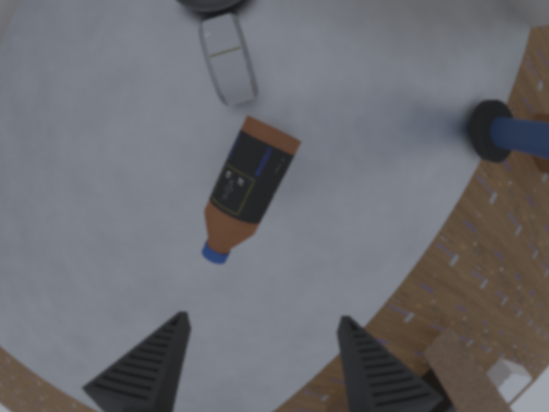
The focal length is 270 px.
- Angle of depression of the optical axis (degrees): 73°
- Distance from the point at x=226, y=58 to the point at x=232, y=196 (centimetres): 12 cm
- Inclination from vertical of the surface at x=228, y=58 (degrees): 77°
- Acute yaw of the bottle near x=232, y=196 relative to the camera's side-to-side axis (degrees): 64°
